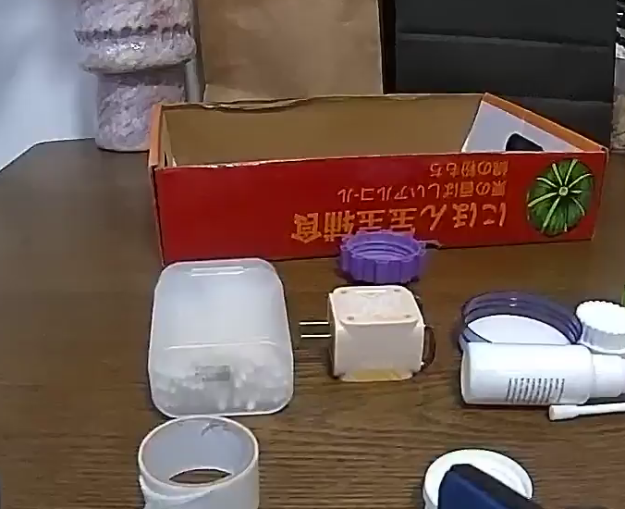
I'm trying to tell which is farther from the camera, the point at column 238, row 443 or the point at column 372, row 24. point at column 372, row 24
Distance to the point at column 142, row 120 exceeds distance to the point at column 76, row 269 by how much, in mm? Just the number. 282
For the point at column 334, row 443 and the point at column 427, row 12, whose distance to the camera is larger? point at column 427, row 12
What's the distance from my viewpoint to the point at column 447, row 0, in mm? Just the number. 695
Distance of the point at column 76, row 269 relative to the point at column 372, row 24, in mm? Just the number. 458
